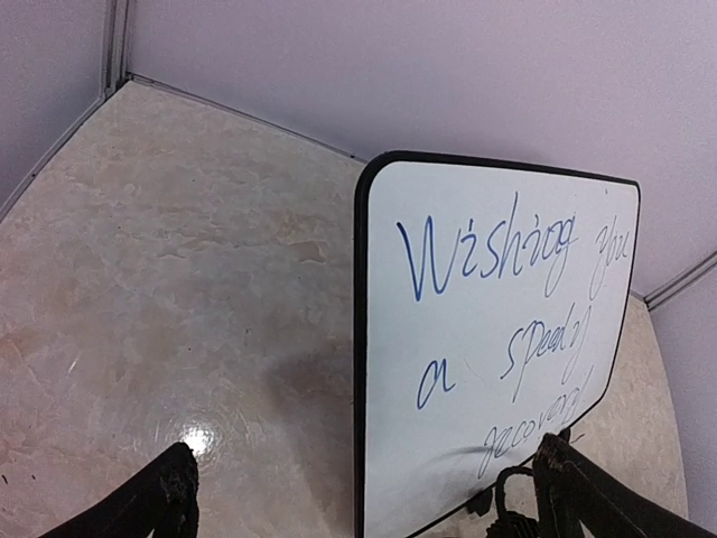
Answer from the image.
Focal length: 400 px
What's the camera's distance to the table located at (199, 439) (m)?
0.282 metres
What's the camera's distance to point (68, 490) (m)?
0.210 metres
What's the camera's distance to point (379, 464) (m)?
0.235 metres
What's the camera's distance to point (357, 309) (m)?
0.201 metres
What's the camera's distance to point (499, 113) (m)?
0.507 metres
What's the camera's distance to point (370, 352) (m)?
0.211 metres
